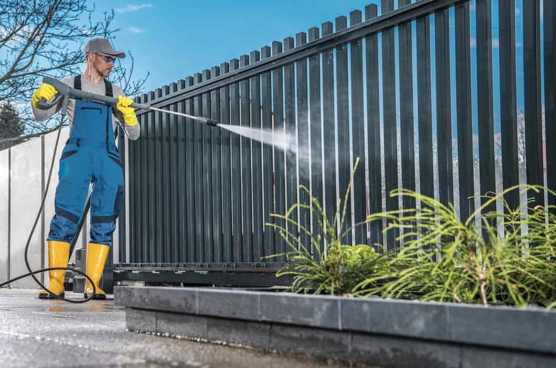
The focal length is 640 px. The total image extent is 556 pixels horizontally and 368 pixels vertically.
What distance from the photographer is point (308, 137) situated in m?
5.38

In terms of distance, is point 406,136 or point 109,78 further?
point 109,78

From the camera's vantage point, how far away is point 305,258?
277 centimetres

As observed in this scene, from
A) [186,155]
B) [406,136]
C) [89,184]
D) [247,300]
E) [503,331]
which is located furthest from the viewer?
[186,155]

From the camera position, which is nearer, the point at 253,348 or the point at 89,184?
the point at 253,348

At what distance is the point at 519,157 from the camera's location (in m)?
3.97

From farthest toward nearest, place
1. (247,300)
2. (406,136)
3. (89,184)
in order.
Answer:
(89,184), (406,136), (247,300)

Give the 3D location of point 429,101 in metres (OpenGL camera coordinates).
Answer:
(1.05, 0.57, -4.45)

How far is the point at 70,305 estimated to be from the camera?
531cm

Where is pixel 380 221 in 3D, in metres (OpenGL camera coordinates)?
(0.76, -0.28, -4.74)

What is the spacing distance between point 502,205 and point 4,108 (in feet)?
40.9

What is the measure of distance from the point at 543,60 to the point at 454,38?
2.27 ft

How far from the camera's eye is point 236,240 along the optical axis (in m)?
6.14

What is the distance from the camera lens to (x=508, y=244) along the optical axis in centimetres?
251

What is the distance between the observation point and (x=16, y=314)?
4469 mm

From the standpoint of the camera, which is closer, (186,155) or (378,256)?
(378,256)

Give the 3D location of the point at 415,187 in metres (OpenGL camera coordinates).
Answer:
(0.97, -0.03, -4.52)

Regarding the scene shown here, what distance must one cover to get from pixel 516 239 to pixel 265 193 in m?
3.33

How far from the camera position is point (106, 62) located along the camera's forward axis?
5.93 meters

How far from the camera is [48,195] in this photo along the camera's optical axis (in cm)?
1012

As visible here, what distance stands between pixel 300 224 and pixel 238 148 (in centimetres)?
116

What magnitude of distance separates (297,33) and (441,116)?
1728 mm

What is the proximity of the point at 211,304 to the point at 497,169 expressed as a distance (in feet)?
7.31
